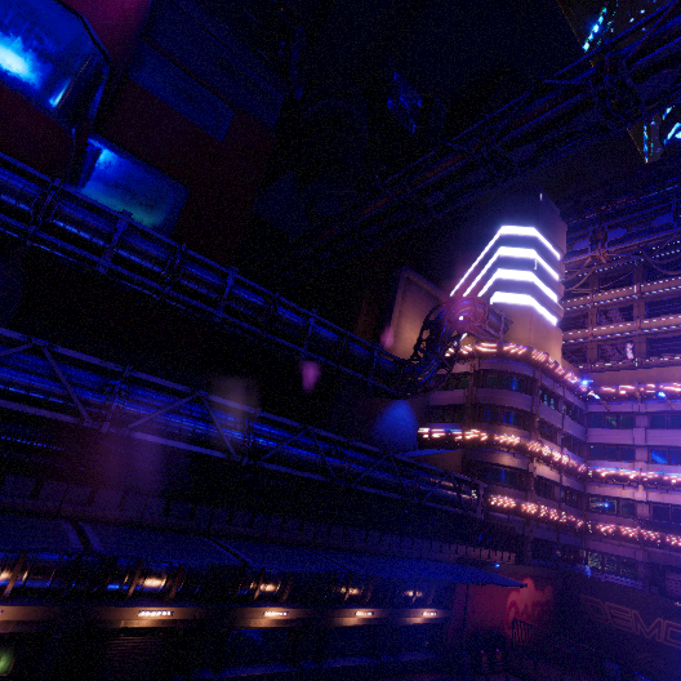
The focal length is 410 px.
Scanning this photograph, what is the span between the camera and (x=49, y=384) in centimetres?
1274

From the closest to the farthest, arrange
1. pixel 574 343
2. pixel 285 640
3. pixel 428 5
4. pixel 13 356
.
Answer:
pixel 13 356
pixel 285 640
pixel 574 343
pixel 428 5

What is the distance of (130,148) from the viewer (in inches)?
1119

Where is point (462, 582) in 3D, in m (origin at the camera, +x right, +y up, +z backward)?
(5.52, -10.92, -18.05)

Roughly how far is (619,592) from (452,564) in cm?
1615

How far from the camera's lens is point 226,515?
54.8ft

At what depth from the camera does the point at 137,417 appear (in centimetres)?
1404

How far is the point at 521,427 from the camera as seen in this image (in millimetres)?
32947

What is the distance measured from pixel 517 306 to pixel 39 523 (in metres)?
36.5

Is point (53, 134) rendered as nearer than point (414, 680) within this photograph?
Yes

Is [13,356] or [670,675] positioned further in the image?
[670,675]

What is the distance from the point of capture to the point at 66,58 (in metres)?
19.8

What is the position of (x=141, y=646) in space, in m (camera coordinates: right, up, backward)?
(-7.14, -11.06, -14.77)

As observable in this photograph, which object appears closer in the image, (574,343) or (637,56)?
(637,56)

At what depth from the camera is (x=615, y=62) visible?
1491cm

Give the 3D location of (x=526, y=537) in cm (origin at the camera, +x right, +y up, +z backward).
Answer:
(1402, -1479, -2997)

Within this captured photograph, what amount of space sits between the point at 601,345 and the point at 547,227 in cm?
1757

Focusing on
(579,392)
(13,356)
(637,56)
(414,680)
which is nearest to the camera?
(13,356)

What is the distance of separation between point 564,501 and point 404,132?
53702mm

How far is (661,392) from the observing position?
32.7 meters

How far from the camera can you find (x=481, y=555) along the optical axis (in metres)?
26.4

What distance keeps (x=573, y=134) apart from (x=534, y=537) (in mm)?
27820

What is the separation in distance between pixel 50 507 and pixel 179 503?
4.04 m
